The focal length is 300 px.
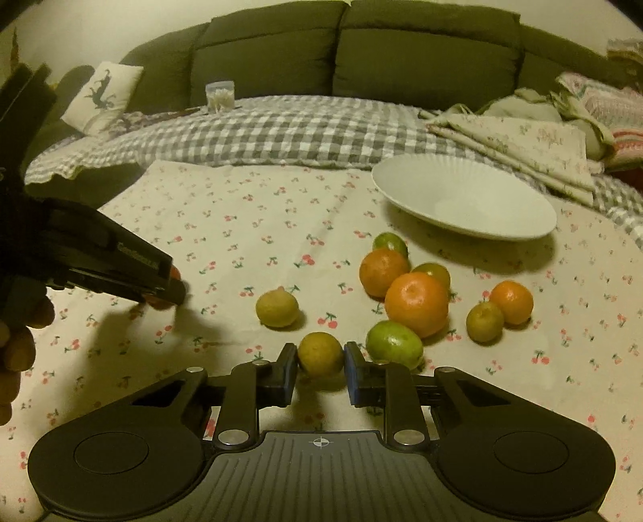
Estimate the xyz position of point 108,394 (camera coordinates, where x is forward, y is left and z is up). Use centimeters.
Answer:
(15.2, 14.4, -7.8)

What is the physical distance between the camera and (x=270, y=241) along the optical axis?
27.9 centimetres

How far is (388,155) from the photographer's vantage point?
0.40m

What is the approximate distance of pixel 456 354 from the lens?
17.5 centimetres

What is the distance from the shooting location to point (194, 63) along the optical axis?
88.3 cm

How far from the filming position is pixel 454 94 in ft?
2.23

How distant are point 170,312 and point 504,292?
25.2 centimetres

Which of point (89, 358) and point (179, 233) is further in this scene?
point (179, 233)

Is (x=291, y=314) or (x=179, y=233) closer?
(x=291, y=314)

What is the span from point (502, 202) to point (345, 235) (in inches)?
8.18

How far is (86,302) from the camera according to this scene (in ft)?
0.72

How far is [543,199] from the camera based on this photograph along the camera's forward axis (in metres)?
0.28

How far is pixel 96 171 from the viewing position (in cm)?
56.4

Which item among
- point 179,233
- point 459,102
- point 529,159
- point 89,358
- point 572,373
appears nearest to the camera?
point 572,373

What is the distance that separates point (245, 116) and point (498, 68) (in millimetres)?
737

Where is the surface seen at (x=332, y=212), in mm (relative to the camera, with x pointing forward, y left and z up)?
(315, -10, 70)

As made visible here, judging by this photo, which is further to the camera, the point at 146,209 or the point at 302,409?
the point at 146,209

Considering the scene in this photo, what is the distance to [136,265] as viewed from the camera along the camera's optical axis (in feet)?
0.39

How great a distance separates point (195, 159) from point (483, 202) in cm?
46.6

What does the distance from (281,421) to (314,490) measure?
0.11 meters

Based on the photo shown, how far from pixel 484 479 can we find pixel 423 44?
39.56 inches

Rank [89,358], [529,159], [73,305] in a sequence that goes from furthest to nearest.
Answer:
[529,159]
[73,305]
[89,358]

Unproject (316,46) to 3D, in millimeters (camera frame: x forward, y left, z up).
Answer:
(767, 20, 759)
